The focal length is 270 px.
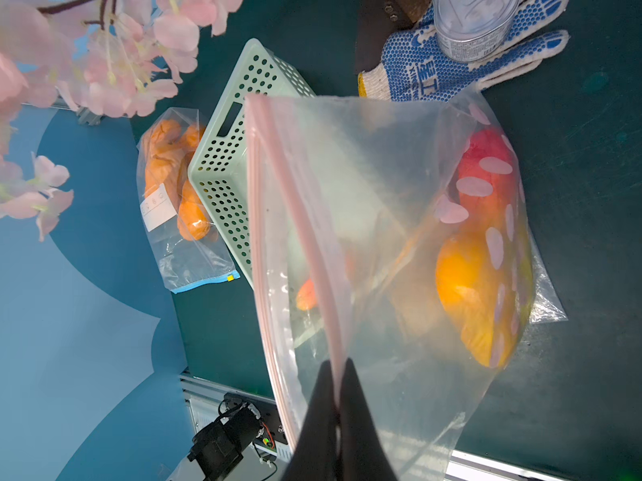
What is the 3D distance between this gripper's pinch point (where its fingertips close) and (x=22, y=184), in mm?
262

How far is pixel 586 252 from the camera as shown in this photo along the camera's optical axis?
266mm

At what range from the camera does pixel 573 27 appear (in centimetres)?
23.6

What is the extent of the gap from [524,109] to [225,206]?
459 millimetres

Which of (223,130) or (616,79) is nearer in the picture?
(616,79)

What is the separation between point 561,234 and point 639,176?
2.93 inches

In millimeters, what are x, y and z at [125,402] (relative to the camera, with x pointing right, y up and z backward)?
(-484, -374, -712)

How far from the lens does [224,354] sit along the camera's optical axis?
0.673 m

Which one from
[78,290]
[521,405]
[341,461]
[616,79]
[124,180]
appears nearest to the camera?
[341,461]

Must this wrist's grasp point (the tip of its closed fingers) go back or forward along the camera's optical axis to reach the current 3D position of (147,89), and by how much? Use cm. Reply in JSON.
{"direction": "forward", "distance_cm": 10.0}

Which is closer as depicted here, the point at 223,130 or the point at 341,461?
the point at 341,461

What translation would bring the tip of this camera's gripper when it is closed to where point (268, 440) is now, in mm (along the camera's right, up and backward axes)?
(-116, -355, -512)

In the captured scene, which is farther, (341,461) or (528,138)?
(528,138)

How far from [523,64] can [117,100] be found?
14.24 inches

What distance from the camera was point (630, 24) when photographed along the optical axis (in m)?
0.216

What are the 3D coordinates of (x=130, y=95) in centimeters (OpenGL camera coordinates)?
(-13.7, 9.8, -19.5)

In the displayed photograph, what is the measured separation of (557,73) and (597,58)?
0.097ft

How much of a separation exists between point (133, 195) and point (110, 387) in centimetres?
45.0

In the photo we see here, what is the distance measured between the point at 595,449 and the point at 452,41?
0.435 meters

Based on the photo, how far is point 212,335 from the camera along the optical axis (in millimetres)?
686

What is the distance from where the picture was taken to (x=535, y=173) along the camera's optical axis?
275mm

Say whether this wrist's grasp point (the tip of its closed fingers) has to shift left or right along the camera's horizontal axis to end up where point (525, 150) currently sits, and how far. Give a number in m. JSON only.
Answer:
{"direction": "right", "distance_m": 0.214}

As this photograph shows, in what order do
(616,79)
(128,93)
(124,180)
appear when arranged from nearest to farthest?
1. (128,93)
2. (616,79)
3. (124,180)

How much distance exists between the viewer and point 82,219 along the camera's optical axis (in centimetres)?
67.2

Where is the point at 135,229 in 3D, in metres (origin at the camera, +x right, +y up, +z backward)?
(-0.501, 0.031, -0.749)

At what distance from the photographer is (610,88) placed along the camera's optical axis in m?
0.232

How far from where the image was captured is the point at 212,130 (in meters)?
0.438
